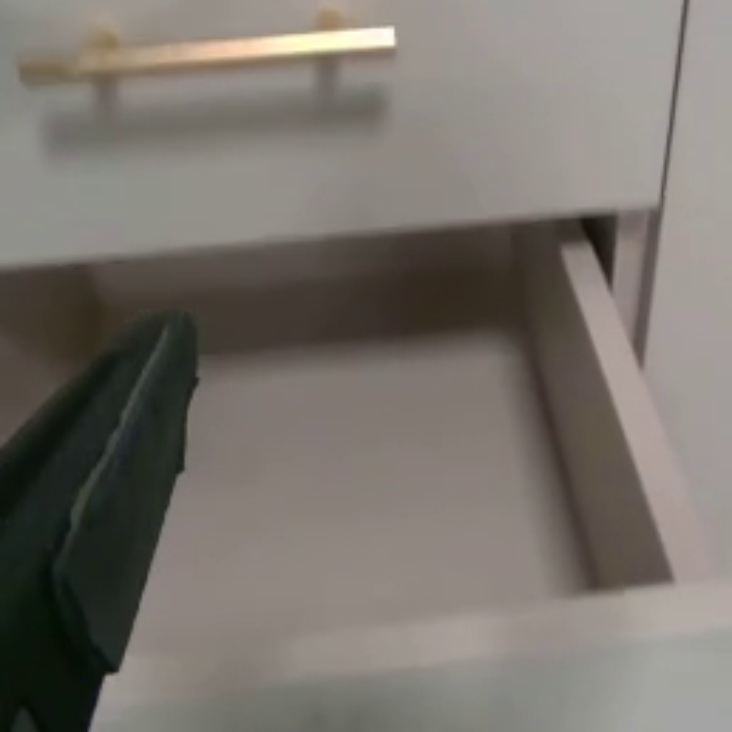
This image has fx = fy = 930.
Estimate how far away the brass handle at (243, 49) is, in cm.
34.8
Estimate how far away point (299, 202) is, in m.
0.42
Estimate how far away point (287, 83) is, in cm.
38.2
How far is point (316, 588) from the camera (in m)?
0.48
